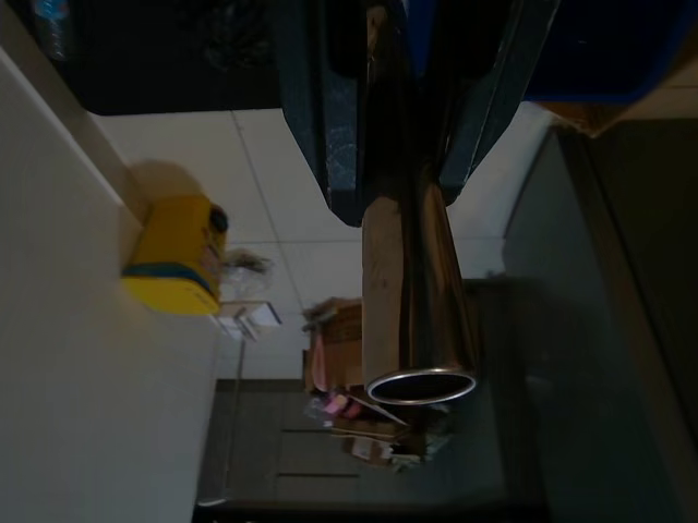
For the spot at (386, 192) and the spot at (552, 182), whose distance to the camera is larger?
Looks like the spot at (552, 182).
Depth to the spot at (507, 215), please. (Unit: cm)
I'd say 110.9 centimetres.
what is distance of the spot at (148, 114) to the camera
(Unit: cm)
The camera is 86.9 centimetres from the spot at (148, 114).
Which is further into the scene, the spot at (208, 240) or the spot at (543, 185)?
Looks like the spot at (208, 240).
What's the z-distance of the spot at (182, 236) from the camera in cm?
It's 100.5 centimetres away.
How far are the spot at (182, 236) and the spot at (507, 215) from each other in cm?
It's about 80.7 centimetres.
